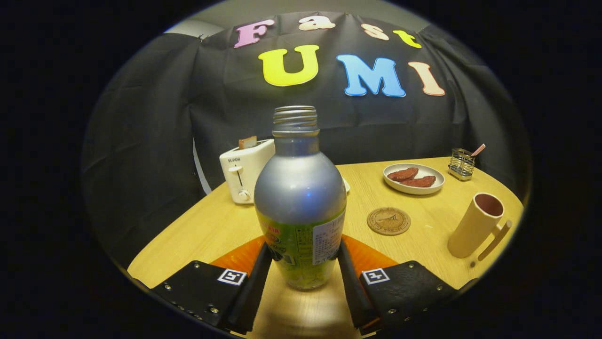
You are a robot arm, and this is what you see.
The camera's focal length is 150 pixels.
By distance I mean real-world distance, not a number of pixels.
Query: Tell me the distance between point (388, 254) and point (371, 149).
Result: About 59.7 cm
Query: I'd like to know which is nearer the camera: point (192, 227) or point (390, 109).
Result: Point (192, 227)
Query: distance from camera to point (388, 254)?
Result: About 17.4 cm
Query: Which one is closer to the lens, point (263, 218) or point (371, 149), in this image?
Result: Point (263, 218)
